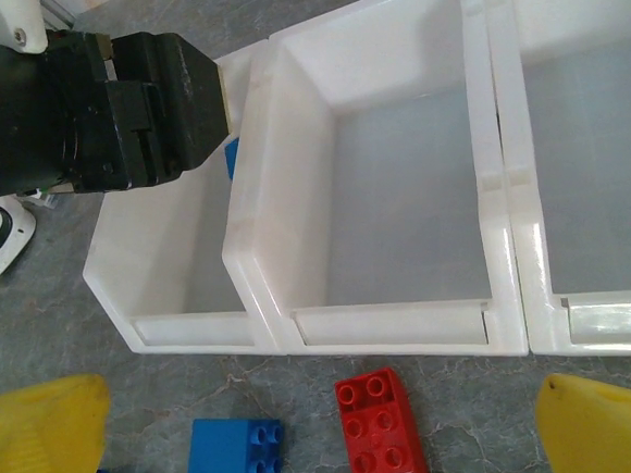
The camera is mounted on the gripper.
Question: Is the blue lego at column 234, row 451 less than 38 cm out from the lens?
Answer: Yes.

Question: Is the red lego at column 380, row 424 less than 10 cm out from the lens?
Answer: No.

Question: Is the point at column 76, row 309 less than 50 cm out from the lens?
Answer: Yes.

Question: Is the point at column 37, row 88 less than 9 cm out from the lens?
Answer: No.

